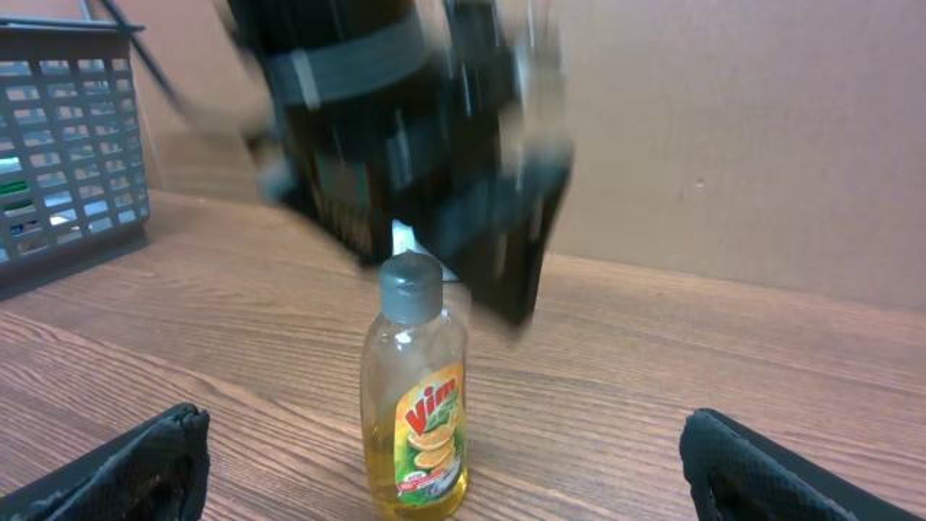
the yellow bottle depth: 9.0 in
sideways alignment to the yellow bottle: 0.9 in left
